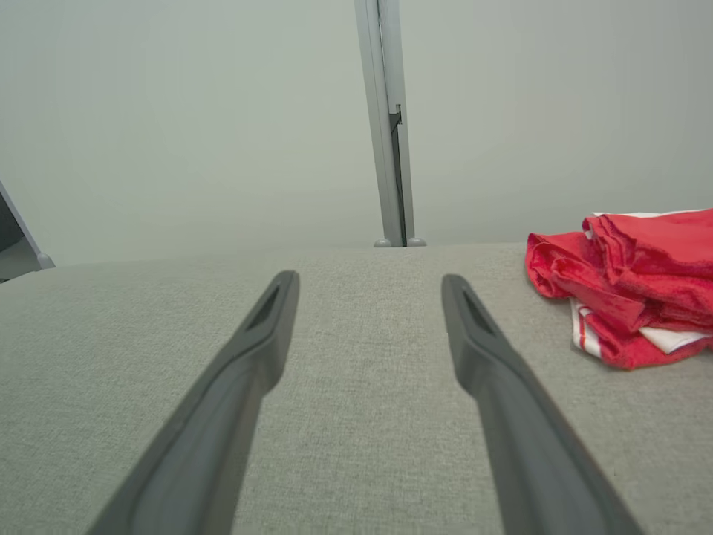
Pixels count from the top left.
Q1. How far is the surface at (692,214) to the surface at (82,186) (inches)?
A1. Approximately 44.2in.

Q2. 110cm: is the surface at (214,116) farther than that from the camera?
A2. nope

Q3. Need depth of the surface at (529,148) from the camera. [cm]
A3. Maybe 61.7cm.

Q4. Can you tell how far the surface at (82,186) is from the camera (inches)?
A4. Roughly 34.6in from the viewpoint.

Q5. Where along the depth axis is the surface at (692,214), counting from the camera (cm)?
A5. It's roughly 30.6cm from the lens.

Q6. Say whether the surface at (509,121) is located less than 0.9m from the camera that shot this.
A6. yep

